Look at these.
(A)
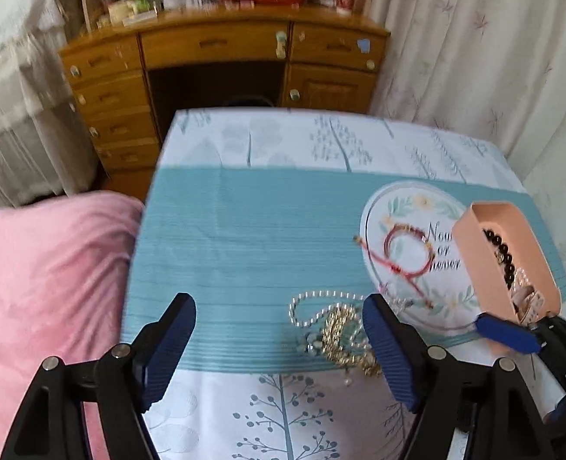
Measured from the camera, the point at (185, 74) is one hundred two centimetres away.
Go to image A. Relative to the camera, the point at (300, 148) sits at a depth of thirty-five centimetres.
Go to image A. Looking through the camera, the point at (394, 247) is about twenty-seven centimetres away.
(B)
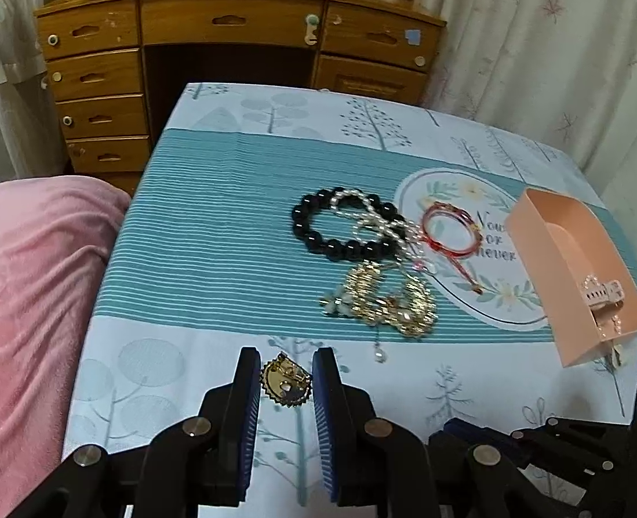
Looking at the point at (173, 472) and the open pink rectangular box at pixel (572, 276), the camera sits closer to the point at (173, 472).
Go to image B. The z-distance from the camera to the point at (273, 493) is sixteen centimetres.
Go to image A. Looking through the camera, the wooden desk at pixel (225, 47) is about seventy centimetres away.
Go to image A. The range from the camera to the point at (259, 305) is twenty-three centimetres.
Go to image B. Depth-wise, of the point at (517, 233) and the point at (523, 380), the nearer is the point at (523, 380).
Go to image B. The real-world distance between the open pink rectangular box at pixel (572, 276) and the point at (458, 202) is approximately fourteen centimetres.
